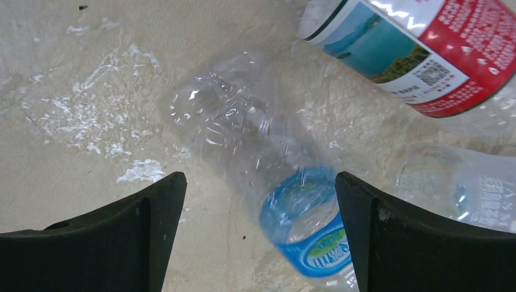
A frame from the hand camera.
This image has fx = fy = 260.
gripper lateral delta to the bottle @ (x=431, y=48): 73mm right
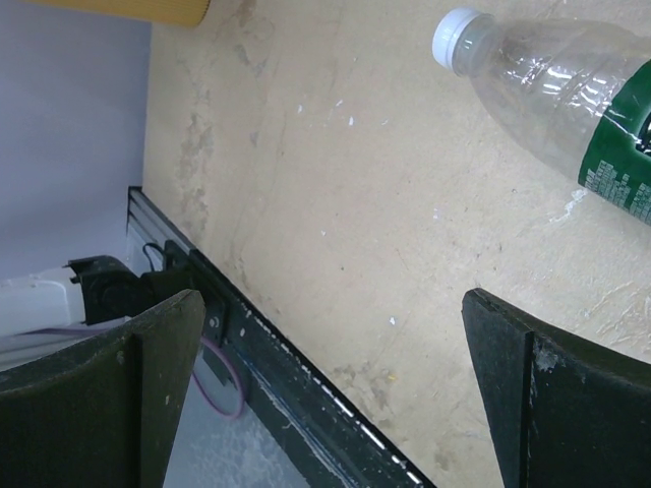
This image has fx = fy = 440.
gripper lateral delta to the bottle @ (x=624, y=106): 109mm right
